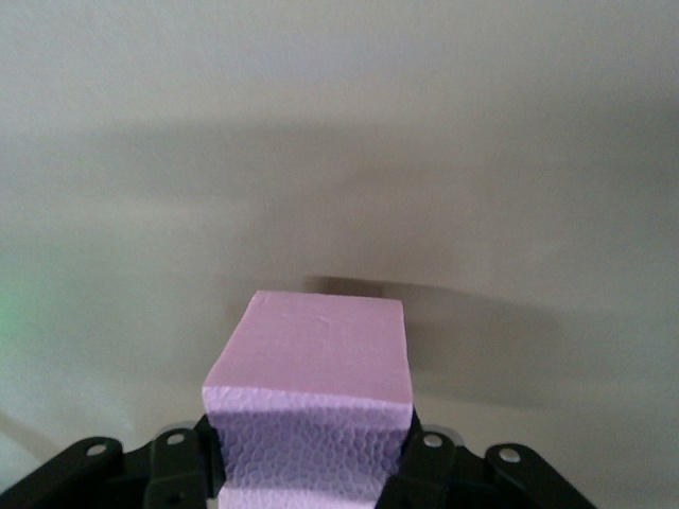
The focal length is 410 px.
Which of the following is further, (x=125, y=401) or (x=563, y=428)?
(x=125, y=401)

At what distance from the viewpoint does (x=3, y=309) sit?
24.4cm

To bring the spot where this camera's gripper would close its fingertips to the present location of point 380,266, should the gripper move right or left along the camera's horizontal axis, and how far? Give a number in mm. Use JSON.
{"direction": "right", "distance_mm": 27}

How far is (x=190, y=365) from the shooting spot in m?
0.240

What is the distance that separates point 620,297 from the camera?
17.5 cm

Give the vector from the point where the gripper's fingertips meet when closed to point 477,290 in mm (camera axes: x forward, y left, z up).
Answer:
(20, -71, 48)

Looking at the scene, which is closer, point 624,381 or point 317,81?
point 317,81

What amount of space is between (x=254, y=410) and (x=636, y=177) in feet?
0.515

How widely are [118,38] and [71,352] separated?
19.0cm

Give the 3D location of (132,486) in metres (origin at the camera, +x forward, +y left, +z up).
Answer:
(0.103, 0.053, -0.057)

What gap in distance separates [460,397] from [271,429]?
0.129 meters

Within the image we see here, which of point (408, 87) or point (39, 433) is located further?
point (39, 433)

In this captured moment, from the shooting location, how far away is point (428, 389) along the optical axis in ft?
0.712

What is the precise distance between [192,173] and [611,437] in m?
0.247

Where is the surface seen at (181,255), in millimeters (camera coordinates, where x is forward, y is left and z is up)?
(204, 80, 2)

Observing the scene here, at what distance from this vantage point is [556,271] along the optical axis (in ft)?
0.570

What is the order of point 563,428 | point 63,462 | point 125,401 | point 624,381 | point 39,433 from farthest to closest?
1. point 39,433
2. point 125,401
3. point 563,428
4. point 624,381
5. point 63,462

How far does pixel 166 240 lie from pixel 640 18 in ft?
0.674

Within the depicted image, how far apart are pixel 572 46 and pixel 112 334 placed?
261mm

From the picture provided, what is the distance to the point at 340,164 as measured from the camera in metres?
0.168

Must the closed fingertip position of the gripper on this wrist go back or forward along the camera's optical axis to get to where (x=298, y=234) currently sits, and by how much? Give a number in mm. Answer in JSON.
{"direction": "forward", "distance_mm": 23}

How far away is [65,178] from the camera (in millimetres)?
194

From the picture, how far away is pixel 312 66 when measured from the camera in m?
0.152

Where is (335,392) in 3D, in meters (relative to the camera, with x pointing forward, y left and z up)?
(0.117, 0.002, -0.038)

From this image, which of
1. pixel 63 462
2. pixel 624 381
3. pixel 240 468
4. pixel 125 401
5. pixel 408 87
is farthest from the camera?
pixel 125 401

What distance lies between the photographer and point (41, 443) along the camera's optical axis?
0.312m

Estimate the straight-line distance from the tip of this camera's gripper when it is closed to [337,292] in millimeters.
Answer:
58
